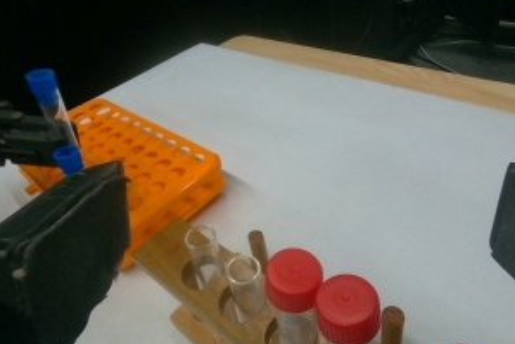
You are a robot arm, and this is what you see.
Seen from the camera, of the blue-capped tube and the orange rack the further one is the orange rack.
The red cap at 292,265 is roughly 18 mm across.
